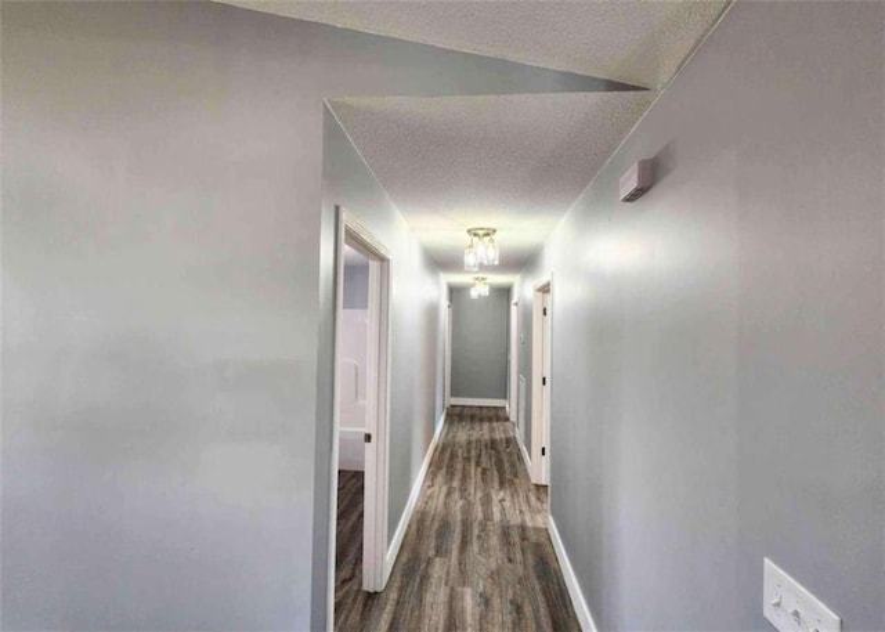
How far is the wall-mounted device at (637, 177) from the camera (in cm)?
139.7
